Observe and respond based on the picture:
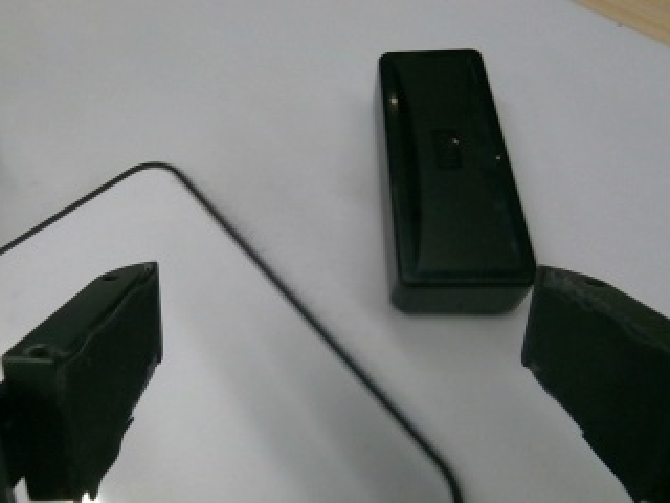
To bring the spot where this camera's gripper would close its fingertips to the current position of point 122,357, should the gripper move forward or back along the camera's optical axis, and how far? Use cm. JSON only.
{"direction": "back", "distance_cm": 4.0}

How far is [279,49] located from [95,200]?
0.452ft

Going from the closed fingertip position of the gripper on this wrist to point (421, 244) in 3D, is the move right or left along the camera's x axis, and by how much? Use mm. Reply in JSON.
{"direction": "right", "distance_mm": 32}

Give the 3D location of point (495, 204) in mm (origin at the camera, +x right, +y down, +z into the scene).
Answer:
(60, -18, 177)

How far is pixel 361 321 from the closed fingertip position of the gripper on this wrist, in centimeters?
7.3

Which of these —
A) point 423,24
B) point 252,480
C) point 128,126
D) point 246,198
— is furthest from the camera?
point 423,24

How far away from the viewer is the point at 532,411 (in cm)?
16.5

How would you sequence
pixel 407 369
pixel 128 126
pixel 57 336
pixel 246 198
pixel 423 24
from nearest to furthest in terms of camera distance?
pixel 57 336 < pixel 407 369 < pixel 246 198 < pixel 128 126 < pixel 423 24

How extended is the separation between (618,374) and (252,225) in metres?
0.16

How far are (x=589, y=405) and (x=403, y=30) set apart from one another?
24.6cm

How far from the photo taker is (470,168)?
0.18 metres

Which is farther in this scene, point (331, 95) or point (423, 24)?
point (423, 24)

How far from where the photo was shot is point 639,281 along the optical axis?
19.0cm

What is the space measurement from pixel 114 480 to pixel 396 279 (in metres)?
0.12

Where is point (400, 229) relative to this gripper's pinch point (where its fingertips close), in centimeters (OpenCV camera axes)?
(2.5, -1.5, 6.0)

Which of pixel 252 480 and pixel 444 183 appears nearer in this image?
pixel 252 480

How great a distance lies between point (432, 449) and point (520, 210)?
9.2cm

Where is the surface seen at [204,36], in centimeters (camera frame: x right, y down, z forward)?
(-8.1, -13.3, 27.5)

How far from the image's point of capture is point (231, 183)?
0.22m

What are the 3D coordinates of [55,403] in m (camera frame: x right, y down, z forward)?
(-0.037, 0.020, 0.058)

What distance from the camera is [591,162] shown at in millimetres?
220

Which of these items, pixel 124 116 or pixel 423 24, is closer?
pixel 124 116

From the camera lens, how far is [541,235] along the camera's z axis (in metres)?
0.20

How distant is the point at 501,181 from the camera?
7.14 inches

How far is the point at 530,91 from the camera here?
0.800 ft

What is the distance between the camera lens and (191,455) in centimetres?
15.4
